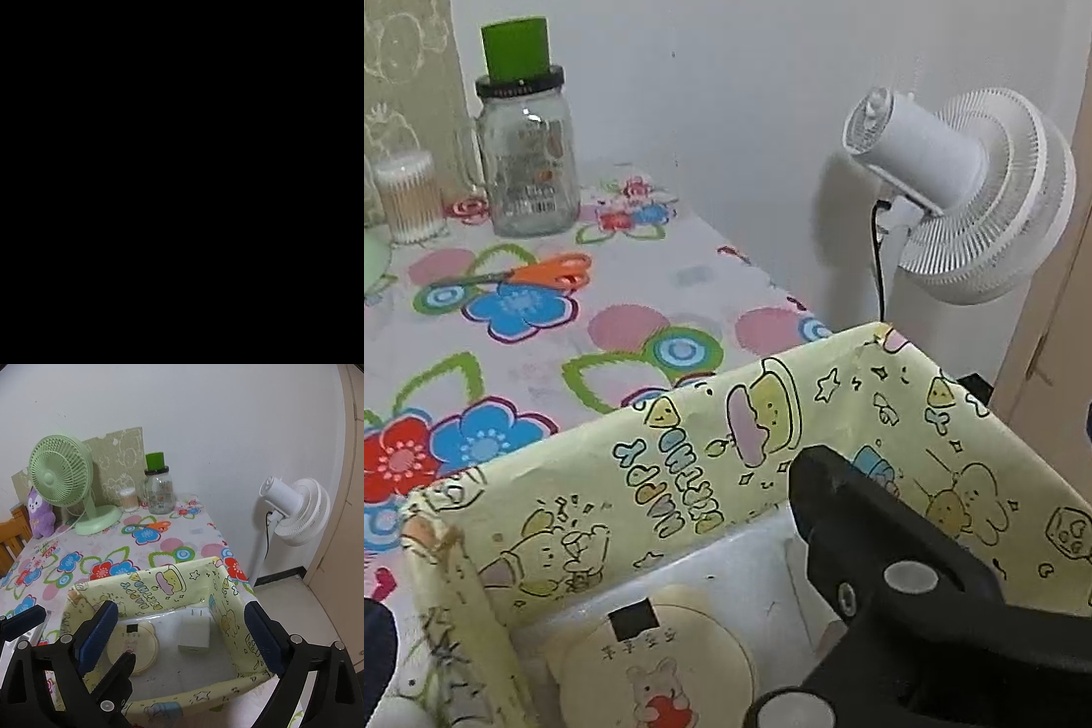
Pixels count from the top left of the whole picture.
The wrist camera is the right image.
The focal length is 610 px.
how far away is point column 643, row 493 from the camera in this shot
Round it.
0.21 m

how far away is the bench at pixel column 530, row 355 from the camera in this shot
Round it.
0.37 m

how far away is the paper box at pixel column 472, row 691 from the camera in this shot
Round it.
0.12 m

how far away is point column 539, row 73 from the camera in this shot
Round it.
0.42 m

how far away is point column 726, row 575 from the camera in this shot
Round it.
0.24 m

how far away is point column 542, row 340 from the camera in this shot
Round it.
0.38 m

